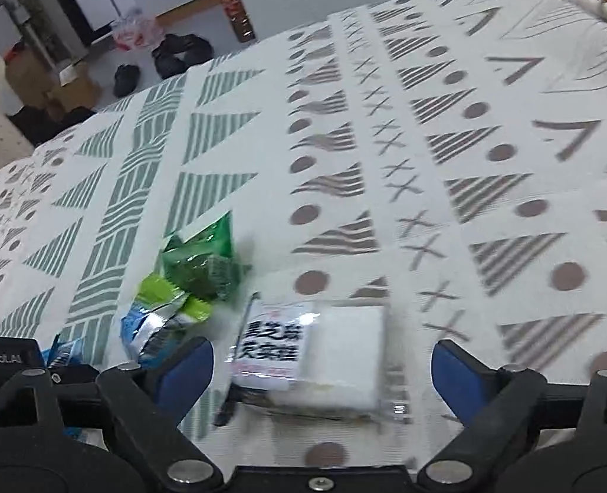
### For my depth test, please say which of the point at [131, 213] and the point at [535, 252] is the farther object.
That's the point at [131, 213].

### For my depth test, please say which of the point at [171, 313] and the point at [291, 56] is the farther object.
That's the point at [291, 56].

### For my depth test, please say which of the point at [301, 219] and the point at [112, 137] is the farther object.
That's the point at [112, 137].

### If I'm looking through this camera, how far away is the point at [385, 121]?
28.5 cm or so.

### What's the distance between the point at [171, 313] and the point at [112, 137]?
Roughly 31.4 cm.

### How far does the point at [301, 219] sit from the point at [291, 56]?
Just about 22.4 cm.

